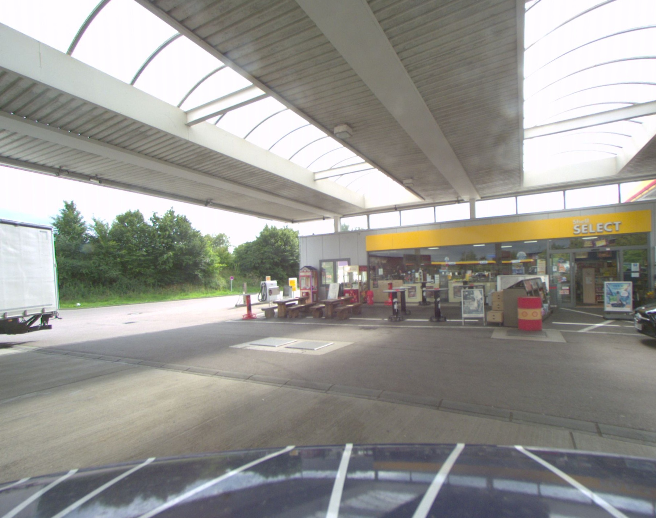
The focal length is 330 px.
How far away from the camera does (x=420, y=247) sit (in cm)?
1583

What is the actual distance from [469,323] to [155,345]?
387 inches

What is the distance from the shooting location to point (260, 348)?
8.27 m

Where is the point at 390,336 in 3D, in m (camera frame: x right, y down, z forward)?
(1.85, 2.30, 9.49)

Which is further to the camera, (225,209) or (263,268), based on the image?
(263,268)

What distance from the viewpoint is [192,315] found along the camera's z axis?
18678mm

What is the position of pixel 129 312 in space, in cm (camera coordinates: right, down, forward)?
(-1279, 350, 2212)

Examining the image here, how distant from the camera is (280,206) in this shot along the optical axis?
14.9 metres

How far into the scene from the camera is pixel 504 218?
45.7 feet

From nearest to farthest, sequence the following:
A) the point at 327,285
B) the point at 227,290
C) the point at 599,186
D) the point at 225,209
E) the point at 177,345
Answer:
the point at 177,345
the point at 599,186
the point at 225,209
the point at 327,285
the point at 227,290

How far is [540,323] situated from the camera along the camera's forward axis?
364 inches

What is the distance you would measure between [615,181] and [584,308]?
5071mm

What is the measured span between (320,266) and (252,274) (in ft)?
79.7

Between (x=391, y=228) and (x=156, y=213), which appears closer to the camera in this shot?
(x=391, y=228)

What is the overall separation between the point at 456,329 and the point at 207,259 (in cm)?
3035

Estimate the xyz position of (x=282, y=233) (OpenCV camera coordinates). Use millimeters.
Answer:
(-5825, -3226, 43764)

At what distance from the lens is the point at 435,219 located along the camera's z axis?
628 inches

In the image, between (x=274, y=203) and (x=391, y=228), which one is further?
(x=391, y=228)

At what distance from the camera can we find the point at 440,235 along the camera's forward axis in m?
15.3

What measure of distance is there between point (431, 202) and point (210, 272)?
91.2 ft

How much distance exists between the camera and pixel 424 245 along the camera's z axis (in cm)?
1572

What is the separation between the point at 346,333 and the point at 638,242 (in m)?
13.3

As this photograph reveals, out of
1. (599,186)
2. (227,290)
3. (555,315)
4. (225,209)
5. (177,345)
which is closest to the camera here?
(177,345)
